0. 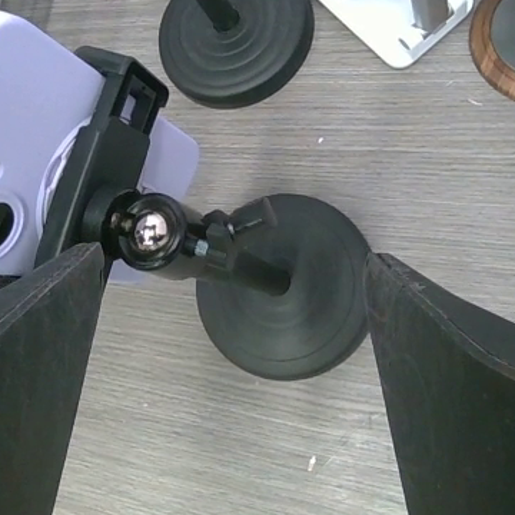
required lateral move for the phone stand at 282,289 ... right
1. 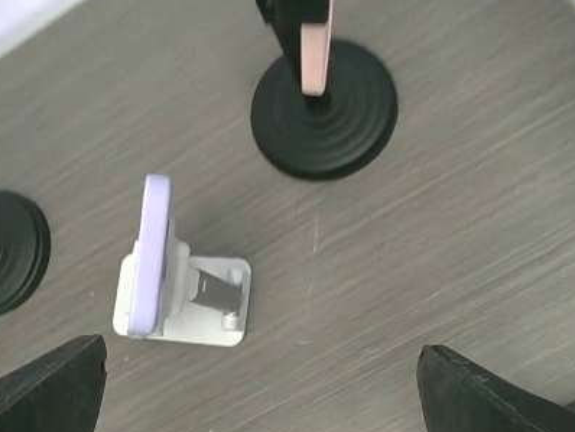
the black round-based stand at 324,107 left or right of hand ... right
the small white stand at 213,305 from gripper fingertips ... 23 centimetres
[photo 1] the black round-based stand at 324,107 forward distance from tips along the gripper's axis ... 28 centimetres
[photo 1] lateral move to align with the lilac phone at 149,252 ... left 5 centimetres
